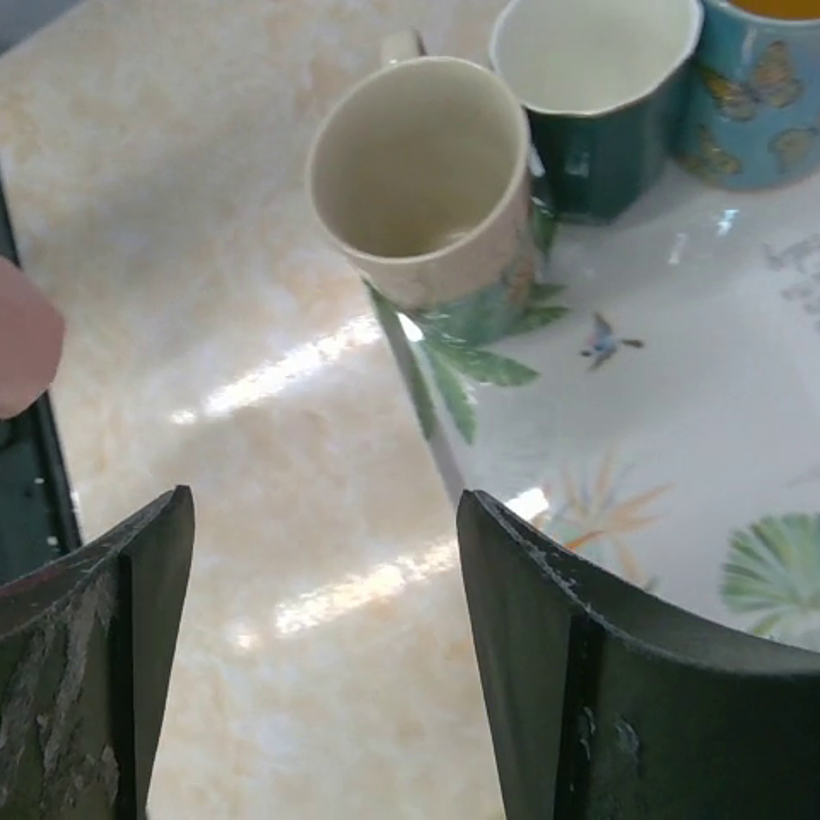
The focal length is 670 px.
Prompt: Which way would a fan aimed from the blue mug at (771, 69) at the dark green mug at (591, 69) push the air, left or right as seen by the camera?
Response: left

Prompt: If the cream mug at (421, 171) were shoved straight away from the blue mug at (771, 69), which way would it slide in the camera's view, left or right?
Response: left

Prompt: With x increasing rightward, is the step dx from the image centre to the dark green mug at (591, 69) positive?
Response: yes

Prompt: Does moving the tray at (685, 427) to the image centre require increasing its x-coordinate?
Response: no

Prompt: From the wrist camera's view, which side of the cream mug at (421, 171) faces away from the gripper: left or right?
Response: right

